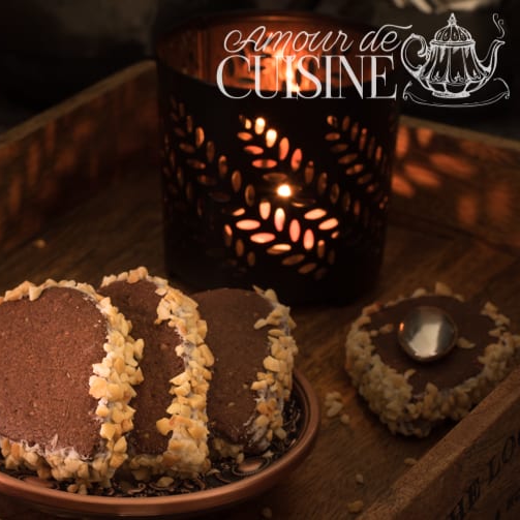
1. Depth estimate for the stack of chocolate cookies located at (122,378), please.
approximately 459 millimeters
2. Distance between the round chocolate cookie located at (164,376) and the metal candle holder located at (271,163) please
approximately 111 millimeters
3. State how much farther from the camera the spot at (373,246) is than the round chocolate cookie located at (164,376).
approximately 113 millimeters
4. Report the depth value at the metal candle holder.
approximately 554 millimeters
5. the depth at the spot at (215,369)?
approximately 484 millimeters
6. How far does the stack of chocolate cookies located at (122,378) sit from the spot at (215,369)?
approximately 36 millimeters
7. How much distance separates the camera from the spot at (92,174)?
approximately 665 millimeters
